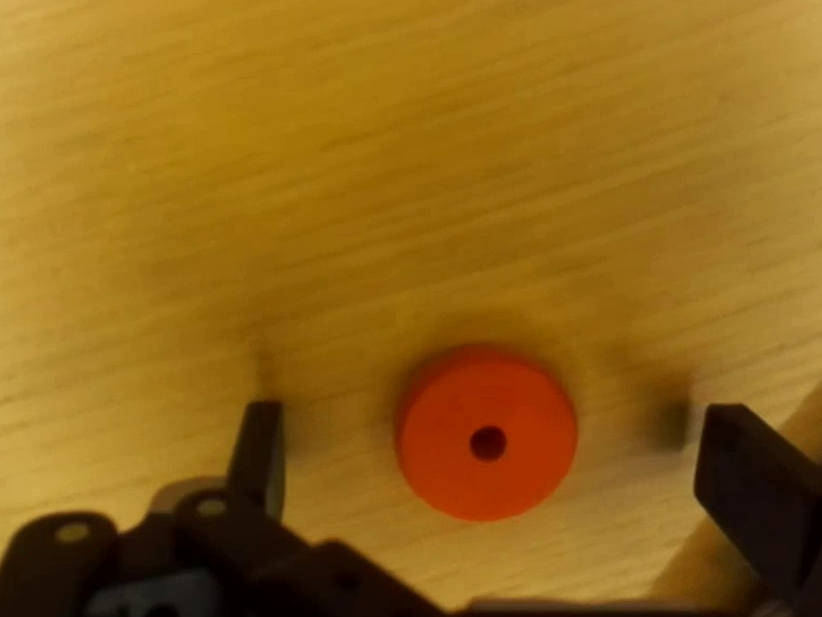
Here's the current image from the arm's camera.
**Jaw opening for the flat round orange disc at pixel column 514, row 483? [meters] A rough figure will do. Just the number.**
0.04

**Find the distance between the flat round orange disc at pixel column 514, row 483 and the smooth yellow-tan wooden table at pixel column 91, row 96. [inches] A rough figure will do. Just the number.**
4

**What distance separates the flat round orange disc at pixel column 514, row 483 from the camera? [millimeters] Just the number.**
157

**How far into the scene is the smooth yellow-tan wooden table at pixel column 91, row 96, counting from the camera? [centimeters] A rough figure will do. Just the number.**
14

